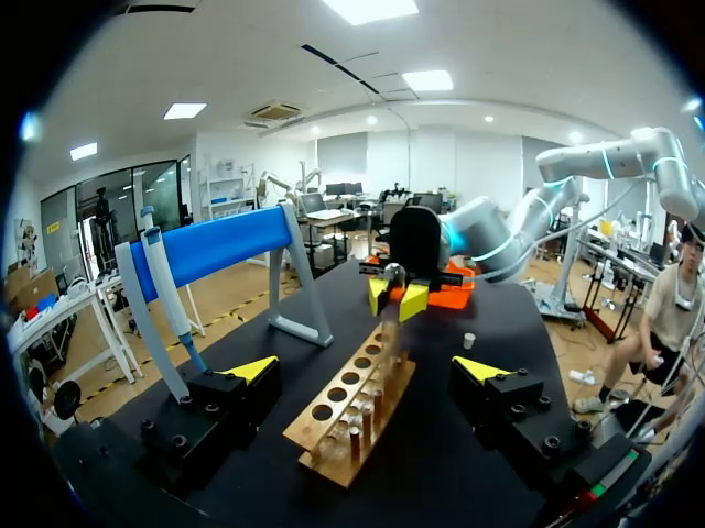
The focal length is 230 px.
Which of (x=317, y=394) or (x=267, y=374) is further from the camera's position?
(x=317, y=394)

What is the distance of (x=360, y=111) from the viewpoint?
3.47 m

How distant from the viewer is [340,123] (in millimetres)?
4227

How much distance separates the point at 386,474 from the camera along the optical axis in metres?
0.20

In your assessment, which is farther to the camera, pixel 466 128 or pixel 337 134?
pixel 337 134

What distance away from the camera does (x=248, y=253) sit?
1.010 feet

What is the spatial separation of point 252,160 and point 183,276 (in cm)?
529.6

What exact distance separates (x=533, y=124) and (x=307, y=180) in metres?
4.16

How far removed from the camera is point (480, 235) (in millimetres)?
380

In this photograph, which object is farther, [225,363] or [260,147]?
[260,147]

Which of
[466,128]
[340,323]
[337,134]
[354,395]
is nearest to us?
[354,395]

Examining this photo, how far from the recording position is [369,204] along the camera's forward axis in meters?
2.65

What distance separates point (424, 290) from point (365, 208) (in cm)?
253.6

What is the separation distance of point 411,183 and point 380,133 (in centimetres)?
147.7

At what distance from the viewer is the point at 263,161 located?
452.6 cm

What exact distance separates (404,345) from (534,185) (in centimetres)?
532.0

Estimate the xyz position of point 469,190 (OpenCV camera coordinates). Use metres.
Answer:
(2.272, -1.840, 4.465)

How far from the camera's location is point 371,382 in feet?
1.11

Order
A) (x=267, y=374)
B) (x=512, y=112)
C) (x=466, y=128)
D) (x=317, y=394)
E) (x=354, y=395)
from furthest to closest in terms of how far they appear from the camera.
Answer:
(x=466, y=128) → (x=512, y=112) → (x=317, y=394) → (x=354, y=395) → (x=267, y=374)

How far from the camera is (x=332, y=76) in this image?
7.125ft

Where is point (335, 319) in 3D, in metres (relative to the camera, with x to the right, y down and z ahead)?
(-0.068, 0.102, 0.535)

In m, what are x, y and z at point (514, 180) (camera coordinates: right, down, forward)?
(3.211, -2.032, 3.952)

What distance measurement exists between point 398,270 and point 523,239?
34.6 centimetres
